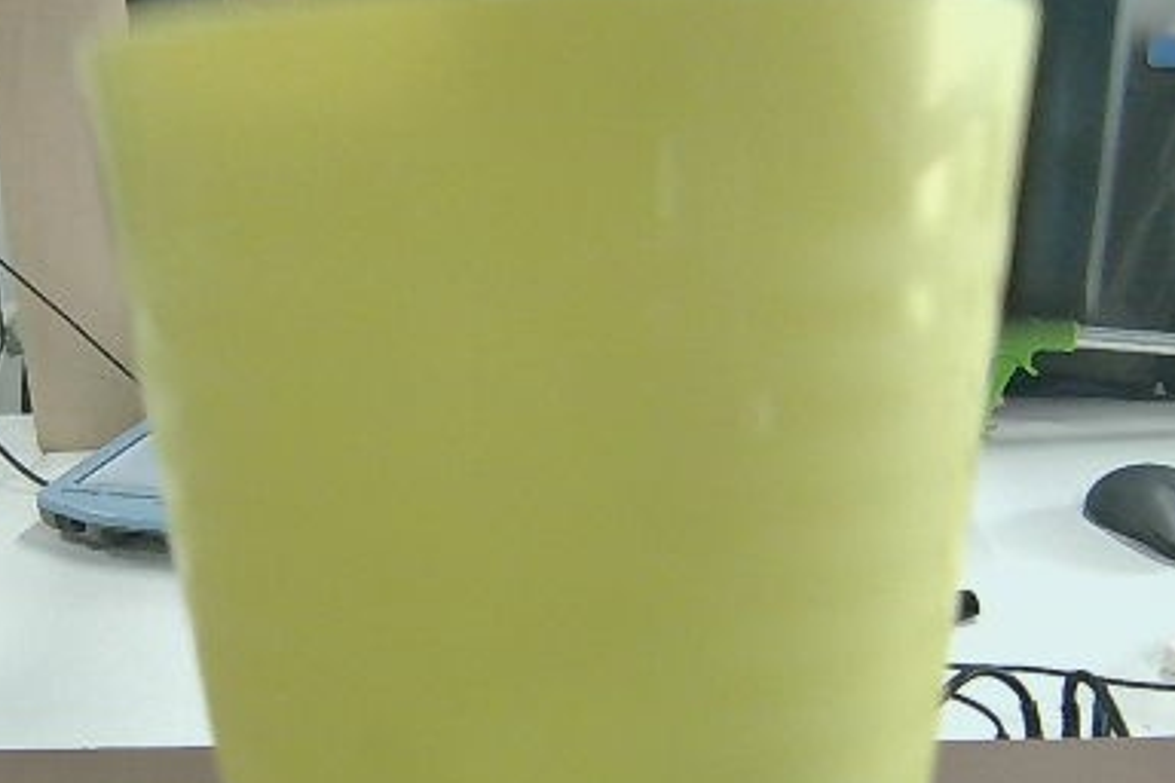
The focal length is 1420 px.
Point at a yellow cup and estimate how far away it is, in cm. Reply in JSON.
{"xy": [567, 313], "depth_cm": 13.0}
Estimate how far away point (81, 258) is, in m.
1.13
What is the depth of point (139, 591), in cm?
93.2
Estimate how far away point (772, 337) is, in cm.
13.4
